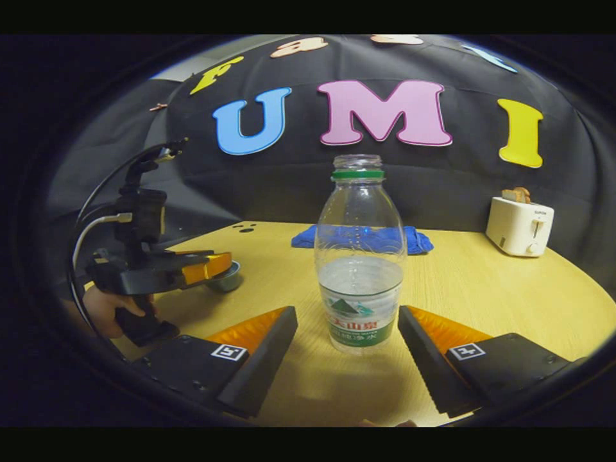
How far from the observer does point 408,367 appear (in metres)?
0.14

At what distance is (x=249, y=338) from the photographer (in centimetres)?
10.3

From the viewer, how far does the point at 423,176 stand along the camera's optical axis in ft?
1.62

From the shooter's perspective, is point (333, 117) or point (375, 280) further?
point (333, 117)

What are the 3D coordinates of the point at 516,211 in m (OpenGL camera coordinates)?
(0.461, 0.058, -0.274)

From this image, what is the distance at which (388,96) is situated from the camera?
1.397ft

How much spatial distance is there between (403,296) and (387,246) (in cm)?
20.1

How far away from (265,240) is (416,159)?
1.658ft

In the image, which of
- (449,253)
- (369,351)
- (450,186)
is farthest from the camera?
(450,186)

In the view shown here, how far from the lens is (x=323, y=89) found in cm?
47.2

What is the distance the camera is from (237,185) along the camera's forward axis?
2.385 feet

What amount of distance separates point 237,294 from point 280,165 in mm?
472

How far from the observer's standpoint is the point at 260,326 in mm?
120

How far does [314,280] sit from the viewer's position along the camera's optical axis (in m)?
0.36

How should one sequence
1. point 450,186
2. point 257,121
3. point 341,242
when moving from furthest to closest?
1. point 257,121
2. point 450,186
3. point 341,242

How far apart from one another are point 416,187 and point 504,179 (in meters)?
0.30

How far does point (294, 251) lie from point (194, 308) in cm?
28.0

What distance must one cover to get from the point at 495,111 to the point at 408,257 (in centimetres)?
58.7

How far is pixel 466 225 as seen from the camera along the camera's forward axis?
19.79 inches

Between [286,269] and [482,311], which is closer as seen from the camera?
[482,311]

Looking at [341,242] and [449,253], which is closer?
[341,242]

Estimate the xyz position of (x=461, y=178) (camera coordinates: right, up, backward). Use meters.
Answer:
(0.431, 0.180, -0.449)

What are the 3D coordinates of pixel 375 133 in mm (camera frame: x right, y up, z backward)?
(174, 311, -486)
